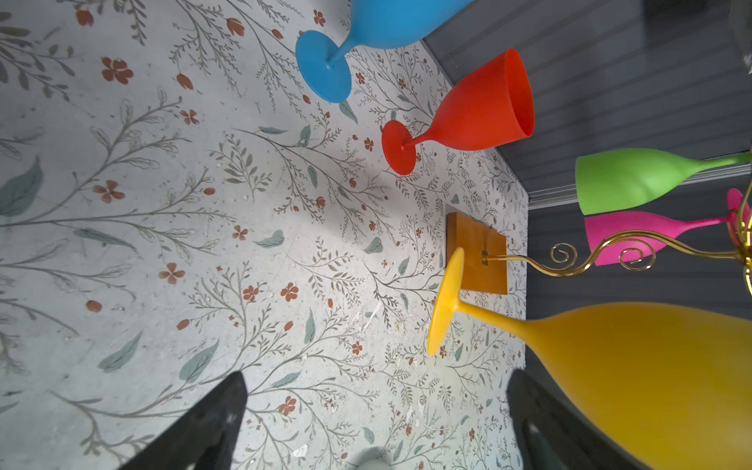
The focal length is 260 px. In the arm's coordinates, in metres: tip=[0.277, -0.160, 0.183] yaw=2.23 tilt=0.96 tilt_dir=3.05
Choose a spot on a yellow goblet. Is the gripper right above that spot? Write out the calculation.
Yellow goblet: at (651, 366)
Where the gripper would land: (227, 331)
Offset right in the image ≈ 0.110 m
Offset up in the image ≈ -0.002 m
Image right, in the arm's axes = (cos(yaw), sin(yaw)) = (cos(2.23), sin(2.23)) = (-0.612, 0.790)
Image up, in the arm's axes = (-sin(yaw), cos(yaw)) = (-0.790, -0.612)
Move = offset right × image right + offset up × image up = 0.110 × (-0.612, 0.790) + (-0.002) × (-0.790, -0.612) = (-0.066, 0.088) m
New position = tip + move = (0.277, -0.160) + (-0.066, 0.088) = (0.211, -0.072) m
Distance to move = √((-0.066)² + 0.088²) = 0.110 m
Lined up (within 0.02 m)? 0.110 ≥ 0.02, so no
